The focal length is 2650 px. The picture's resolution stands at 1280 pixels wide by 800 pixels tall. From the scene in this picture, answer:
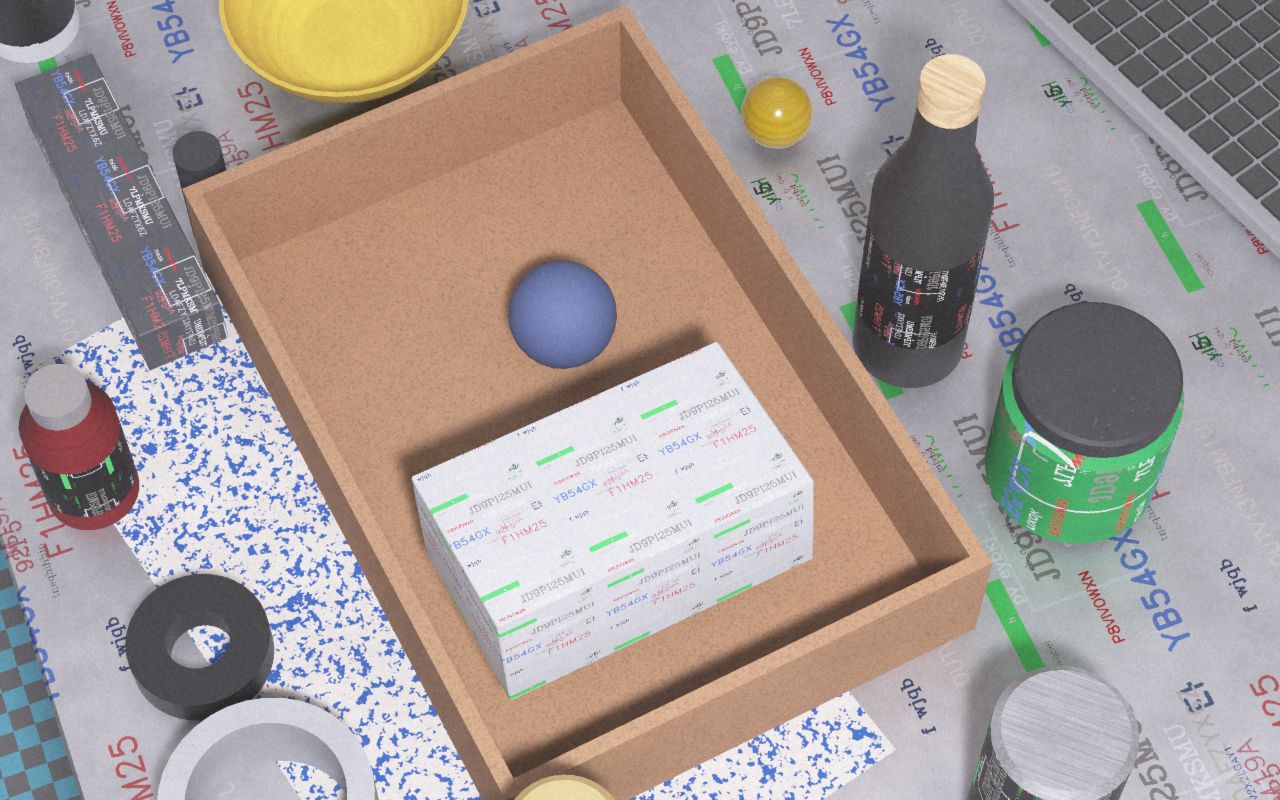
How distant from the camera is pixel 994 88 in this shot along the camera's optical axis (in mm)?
1502

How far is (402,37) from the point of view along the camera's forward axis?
151.4cm

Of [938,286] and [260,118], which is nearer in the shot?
[938,286]

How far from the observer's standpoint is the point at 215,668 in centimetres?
130.2

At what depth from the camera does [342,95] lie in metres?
1.448

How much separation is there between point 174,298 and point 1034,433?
452mm

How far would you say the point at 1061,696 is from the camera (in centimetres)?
118.4

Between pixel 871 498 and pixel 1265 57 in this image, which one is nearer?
pixel 871 498

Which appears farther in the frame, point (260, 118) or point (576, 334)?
point (260, 118)

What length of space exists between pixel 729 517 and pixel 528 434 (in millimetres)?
107

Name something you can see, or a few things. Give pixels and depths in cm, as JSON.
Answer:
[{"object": "box", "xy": [615, 518], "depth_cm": 122.7}, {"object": "jar", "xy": [1084, 422], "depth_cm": 127.5}]

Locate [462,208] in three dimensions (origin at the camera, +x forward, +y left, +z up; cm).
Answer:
(145.6, 9.8, 10.5)

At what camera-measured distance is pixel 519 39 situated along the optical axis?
151.9 centimetres

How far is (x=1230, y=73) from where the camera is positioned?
1486 mm

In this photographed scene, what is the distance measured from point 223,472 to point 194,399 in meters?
0.048

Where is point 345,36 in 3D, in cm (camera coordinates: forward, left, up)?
(151.4, 16.8, 20.8)

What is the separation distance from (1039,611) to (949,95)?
0.283 m

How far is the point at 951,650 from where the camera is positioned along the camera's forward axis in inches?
52.31
